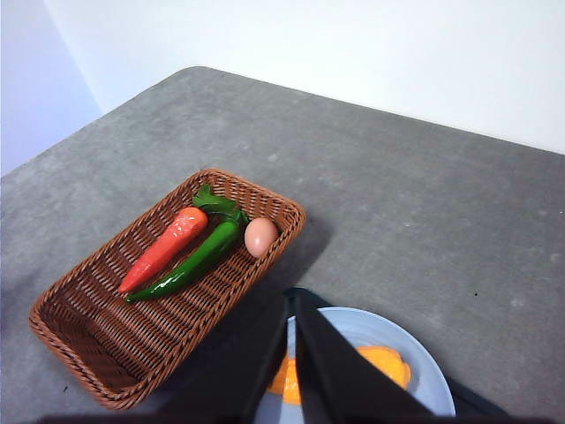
Give me the range from the camera to the corn at 386,362. Report lengths in cm. about 35.8 cm
Give me the range from the camera to the egg at 260,237. Report lengths in cm. about 48.2 cm
Give me the range from the camera to the basket at 89,339. Report lengths in cm. about 45.1 cm
Give me the range from the camera to the plate at 366,328. Report lengths in cm. about 41.3 cm
Give me the range from the camera to the green pepper at 195,260. Report lengths in cm. about 48.0 cm
